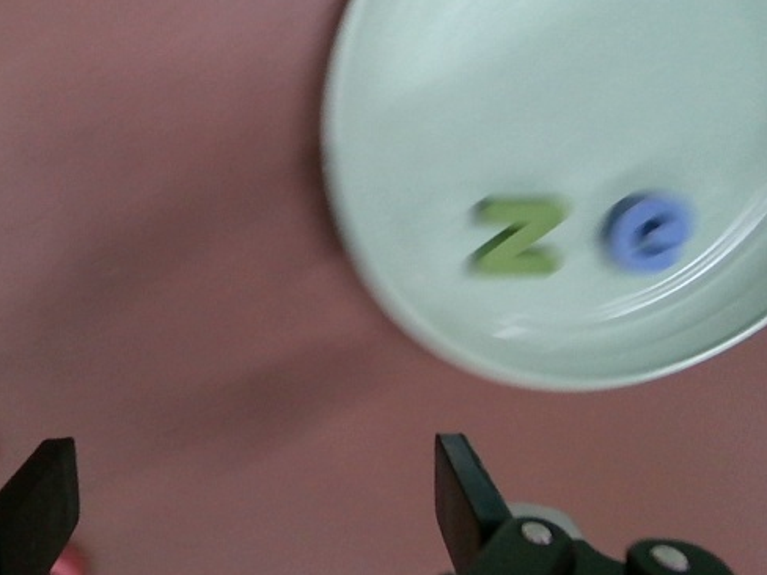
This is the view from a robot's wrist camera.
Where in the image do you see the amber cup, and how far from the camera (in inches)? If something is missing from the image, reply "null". null
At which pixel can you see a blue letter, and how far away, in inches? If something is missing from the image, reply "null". 649,230, 9.0 inches
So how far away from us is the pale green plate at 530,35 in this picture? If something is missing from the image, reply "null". Approximately 8.2 inches.
